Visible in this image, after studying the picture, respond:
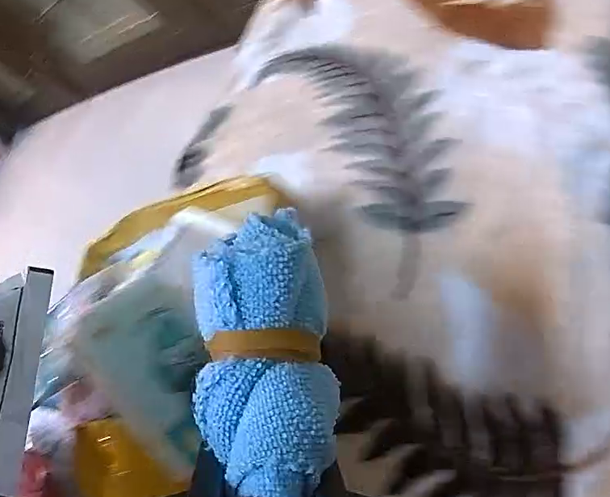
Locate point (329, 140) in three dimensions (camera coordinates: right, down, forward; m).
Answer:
(0.016, -0.067, 0.304)

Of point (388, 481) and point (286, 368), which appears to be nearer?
point (286, 368)

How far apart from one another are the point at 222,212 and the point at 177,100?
1226 millimetres

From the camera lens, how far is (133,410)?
0.562 feet

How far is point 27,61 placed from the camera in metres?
1.701

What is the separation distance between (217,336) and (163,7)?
145.5 centimetres

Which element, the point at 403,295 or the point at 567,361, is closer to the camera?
the point at 567,361

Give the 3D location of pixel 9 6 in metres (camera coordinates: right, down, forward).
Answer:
(-0.997, -0.903, 1.380)

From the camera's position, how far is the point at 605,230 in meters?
0.186

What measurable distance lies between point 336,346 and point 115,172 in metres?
1.305

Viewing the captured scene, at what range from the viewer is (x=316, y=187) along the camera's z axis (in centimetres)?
29.2

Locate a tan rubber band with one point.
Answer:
(264, 347)

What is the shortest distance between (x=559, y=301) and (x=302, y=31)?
0.293 metres

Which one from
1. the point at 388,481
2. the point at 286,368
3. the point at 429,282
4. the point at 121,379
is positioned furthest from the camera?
the point at 429,282

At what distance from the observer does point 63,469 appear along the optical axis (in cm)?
19.5

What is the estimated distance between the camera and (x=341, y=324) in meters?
0.245

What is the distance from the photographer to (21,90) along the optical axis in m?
1.917

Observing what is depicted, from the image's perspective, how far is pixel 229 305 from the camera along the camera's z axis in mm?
107
